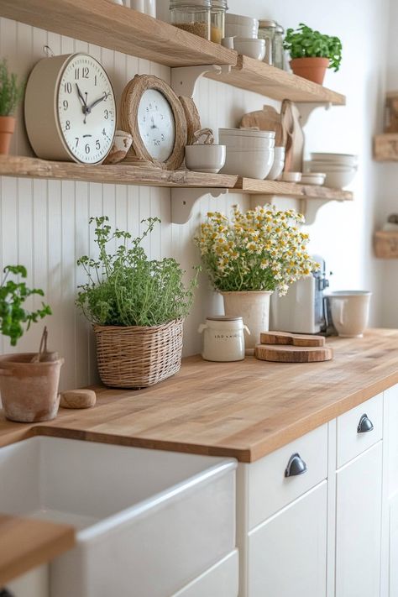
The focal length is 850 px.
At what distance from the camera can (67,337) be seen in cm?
222

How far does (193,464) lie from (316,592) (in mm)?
609

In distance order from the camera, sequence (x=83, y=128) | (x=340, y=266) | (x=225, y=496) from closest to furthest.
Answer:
(x=225, y=496) → (x=83, y=128) → (x=340, y=266)

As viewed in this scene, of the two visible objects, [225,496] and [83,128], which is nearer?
[225,496]

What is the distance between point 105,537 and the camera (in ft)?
4.22

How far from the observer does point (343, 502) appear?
2.18 metres

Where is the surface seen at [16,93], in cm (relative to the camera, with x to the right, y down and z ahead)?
(-38, -43, 178)

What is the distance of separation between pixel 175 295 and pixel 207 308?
0.56 meters

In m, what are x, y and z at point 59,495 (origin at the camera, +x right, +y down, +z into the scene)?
(-0.29, 0.42, 1.80)

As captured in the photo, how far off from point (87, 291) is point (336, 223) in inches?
74.5

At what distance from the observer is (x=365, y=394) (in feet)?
7.37

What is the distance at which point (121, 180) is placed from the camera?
80.4 inches

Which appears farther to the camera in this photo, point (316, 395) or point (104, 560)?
point (316, 395)

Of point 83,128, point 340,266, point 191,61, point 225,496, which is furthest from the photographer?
point 340,266

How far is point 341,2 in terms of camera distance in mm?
3826

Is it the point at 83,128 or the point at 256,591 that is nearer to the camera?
the point at 256,591

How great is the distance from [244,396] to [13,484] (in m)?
0.65

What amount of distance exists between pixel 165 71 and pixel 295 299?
100 centimetres

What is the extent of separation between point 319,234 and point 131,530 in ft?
8.18

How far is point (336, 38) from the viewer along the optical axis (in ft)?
10.9

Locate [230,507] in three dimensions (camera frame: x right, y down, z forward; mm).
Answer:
(61, 405, 1653)

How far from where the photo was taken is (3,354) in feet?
6.48

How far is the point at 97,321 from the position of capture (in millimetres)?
2244
